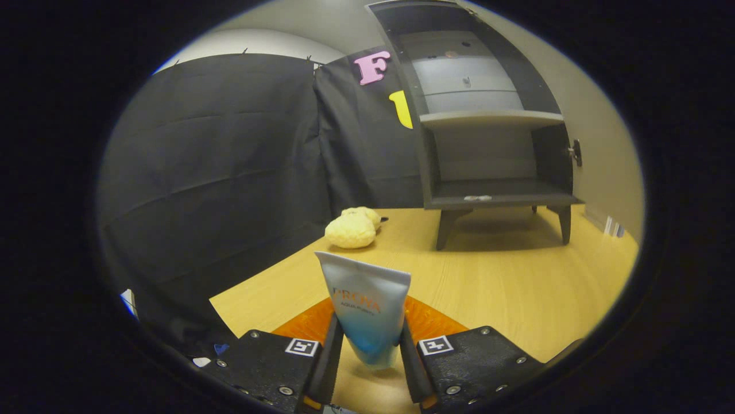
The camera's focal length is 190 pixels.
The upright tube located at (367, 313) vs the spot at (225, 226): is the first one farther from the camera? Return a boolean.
false
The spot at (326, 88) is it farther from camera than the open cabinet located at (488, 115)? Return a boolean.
true
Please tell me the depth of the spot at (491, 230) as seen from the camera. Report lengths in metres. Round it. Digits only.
0.44
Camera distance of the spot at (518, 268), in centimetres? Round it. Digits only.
27
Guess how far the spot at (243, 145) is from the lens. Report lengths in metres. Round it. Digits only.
0.63
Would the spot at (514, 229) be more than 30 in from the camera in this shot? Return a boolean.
false
